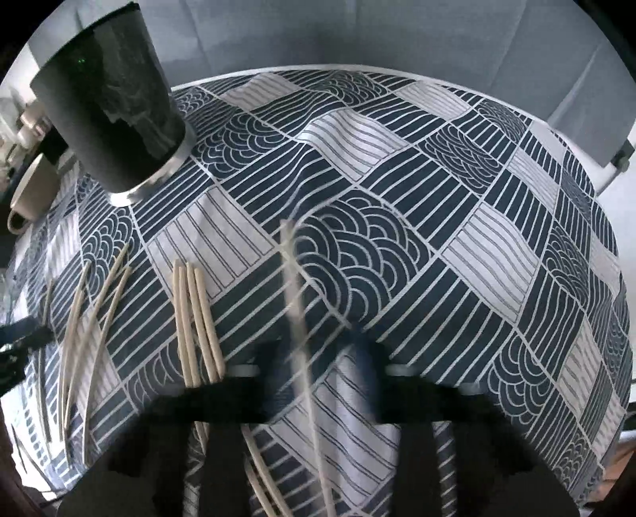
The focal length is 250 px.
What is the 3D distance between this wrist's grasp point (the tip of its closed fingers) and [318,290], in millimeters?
24

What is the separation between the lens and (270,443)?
105 mm

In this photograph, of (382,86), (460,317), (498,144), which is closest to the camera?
(460,317)

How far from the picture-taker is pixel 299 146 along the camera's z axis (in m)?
0.18

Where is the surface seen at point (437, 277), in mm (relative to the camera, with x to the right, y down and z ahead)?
(74, 8, 139)

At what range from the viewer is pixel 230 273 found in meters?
0.14

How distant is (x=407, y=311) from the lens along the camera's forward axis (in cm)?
13.1

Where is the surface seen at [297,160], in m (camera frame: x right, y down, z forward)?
(-0.016, -0.081, 0.177)

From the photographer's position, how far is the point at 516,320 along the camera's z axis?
4.88 inches

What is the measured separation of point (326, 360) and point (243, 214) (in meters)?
0.11

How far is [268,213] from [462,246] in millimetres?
134

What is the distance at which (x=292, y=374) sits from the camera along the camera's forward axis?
120 millimetres

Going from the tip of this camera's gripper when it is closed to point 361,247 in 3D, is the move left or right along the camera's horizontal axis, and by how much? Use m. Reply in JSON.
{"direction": "right", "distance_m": 0.025}

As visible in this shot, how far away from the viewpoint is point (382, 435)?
0.10m

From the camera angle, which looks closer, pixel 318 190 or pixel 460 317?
pixel 460 317

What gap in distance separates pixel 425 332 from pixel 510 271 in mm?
87

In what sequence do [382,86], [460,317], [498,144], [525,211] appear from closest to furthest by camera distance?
[460,317] < [525,211] < [498,144] < [382,86]

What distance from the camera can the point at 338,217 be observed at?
0.511 feet

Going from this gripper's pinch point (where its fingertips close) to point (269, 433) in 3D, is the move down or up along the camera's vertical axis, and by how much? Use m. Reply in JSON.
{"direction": "down", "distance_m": 0.054}

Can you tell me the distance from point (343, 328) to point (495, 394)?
111 mm

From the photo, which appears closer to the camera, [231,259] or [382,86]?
[231,259]

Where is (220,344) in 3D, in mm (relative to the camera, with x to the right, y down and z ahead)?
(-55, 46, 127)

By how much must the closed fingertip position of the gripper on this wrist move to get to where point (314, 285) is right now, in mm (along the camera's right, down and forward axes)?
(-3, -25, 10)

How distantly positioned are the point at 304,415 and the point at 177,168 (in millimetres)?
218

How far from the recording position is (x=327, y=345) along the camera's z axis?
12.6cm

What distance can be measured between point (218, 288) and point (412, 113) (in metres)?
0.24

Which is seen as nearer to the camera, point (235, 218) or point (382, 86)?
point (235, 218)
